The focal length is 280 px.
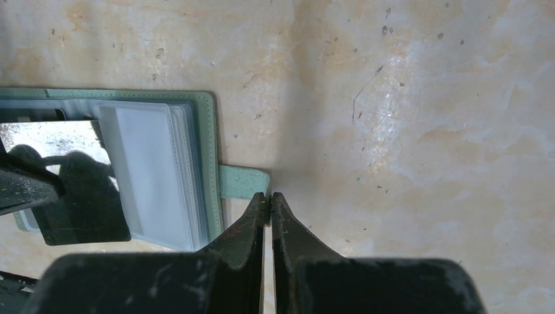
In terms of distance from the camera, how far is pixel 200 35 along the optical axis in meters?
0.143

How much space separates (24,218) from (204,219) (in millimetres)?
145

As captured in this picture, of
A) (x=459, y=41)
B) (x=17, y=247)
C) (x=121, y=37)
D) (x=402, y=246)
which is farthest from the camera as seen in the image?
(x=17, y=247)

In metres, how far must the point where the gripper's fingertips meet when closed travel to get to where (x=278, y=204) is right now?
0.028

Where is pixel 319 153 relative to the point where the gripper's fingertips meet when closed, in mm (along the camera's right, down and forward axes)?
(27, -24, 8)

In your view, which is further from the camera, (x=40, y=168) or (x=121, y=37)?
(x=40, y=168)

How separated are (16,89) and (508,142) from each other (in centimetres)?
27.7

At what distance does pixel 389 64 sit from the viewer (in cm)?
13.5

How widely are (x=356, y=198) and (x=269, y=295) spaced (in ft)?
0.251

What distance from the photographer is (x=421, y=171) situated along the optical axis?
15.2 centimetres

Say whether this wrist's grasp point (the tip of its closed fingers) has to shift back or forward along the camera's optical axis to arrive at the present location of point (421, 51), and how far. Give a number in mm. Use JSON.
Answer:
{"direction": "back", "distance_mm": 18}

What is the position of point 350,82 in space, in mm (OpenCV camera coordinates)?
(36, -38, 141)

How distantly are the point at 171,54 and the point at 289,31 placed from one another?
6.4cm

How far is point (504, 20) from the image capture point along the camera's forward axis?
12.2 centimetres

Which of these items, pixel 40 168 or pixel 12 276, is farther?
pixel 12 276

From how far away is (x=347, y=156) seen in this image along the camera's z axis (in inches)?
6.11

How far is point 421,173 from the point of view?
153 mm

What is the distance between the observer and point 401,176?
155 mm

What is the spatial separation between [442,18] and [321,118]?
0.070m

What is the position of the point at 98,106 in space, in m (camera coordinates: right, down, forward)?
(-0.101, -0.029, 0.157)

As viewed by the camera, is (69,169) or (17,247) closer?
(69,169)

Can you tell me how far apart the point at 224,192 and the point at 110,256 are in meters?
0.142

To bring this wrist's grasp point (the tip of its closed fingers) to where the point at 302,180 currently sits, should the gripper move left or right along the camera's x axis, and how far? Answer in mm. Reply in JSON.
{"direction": "right", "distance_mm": 18}

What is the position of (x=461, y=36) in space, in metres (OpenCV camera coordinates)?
(0.083, -0.055, 0.126)

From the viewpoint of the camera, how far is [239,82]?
0.149 metres

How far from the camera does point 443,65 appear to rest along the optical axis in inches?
5.19

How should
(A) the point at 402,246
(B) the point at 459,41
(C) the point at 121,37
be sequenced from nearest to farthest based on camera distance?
(B) the point at 459,41 < (C) the point at 121,37 < (A) the point at 402,246
